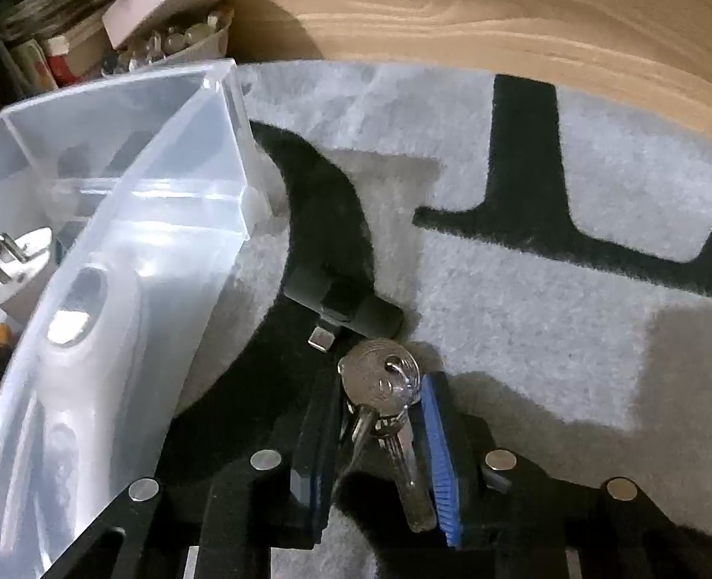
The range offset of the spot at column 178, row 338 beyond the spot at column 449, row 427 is 5.5 centimetres.
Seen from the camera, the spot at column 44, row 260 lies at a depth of 13.0 centimetres.
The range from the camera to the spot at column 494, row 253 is 15.4 centimetres.
